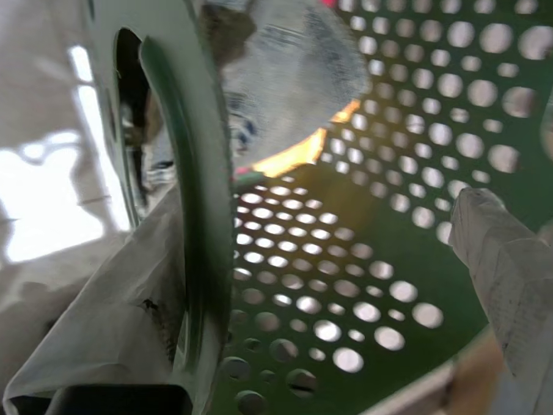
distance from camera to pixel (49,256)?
46.8 cm
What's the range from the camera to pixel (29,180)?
42.9 cm
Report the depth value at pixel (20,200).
43.1 cm
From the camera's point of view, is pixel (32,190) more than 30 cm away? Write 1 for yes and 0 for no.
1
